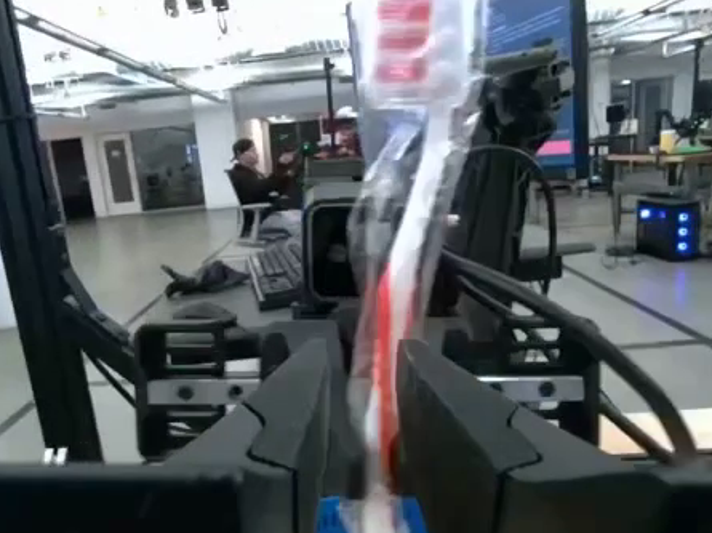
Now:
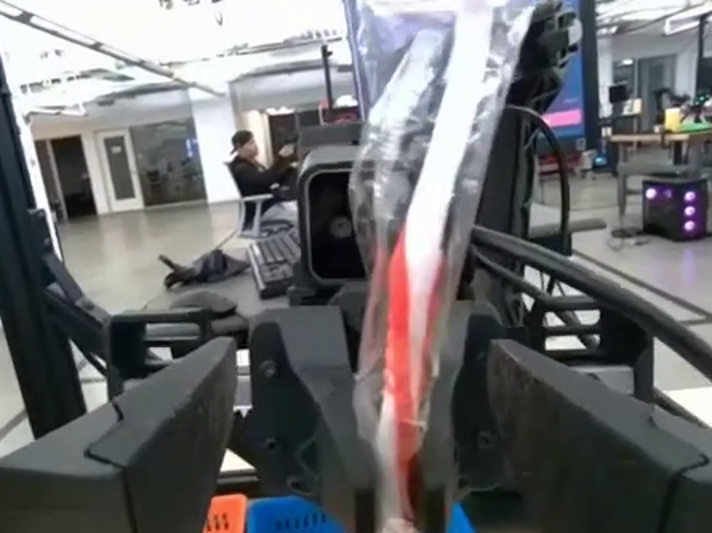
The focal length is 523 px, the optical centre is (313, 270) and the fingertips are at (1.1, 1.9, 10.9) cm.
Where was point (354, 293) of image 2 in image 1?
[348, 309]
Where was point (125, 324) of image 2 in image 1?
[151, 332]
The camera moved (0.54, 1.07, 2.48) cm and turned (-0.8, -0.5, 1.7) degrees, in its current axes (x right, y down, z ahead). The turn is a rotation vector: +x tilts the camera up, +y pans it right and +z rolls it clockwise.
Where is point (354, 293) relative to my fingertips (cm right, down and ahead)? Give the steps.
Same point in image 1: (348, 309)
Lens distortion: small
Without the rotation = (348, 309) rotated by (0.8, 0.5, -1.7) degrees = (354, 301)
Disparity in y = 301 − 293 = 8 px, too small to triangulate
Estimated depth ≈ 18.5 cm
Right of the camera = (x − centre x) × depth / focal length = (354 − 313) × 18.5 / 523 = 1.5 cm
Down from the camera = (y − centre y) × depth / focal length = (293 − 270) × 18.5 / 523 = 0.8 cm
From the fingertips = (right, down, depth) − fingertips = (1.5, 0.8, 18.5) − (1.1, 1.9, 10.9) = (0.4, -1.1, 7.6) cm
Between the fingers? no
